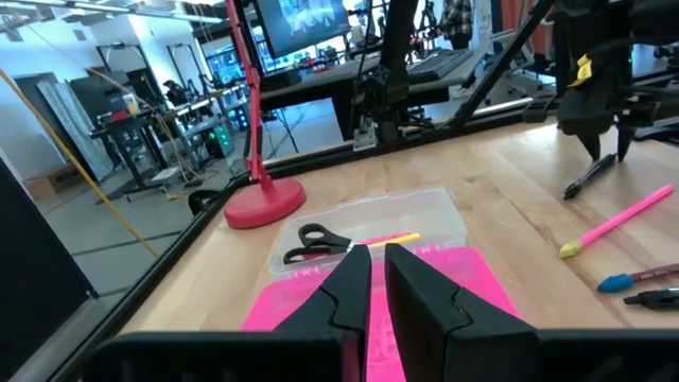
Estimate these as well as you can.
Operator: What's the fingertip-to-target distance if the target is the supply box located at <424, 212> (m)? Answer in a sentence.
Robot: The gap between the jaw tips and the supply box located at <424, 212> is about 0.357 m.
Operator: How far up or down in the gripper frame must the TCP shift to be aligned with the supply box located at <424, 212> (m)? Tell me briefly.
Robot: It's 0.121 m down in the gripper's frame.
